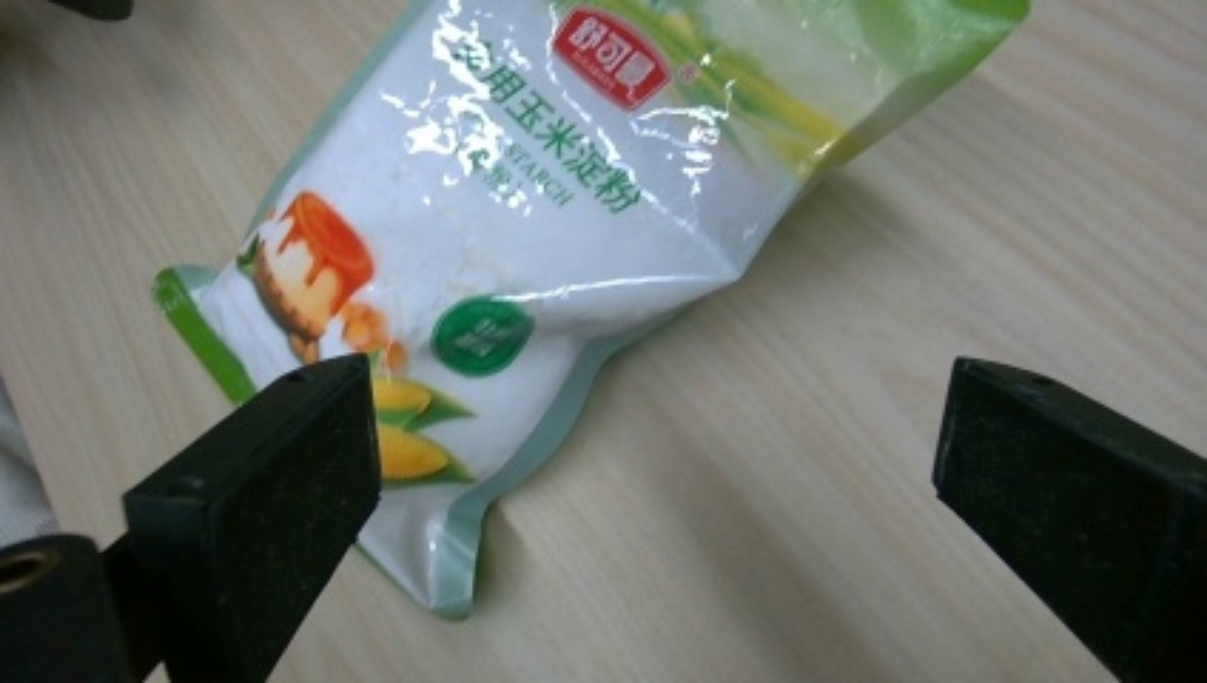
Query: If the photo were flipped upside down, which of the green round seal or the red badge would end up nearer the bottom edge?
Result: the red badge
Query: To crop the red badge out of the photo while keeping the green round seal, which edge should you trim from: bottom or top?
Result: top
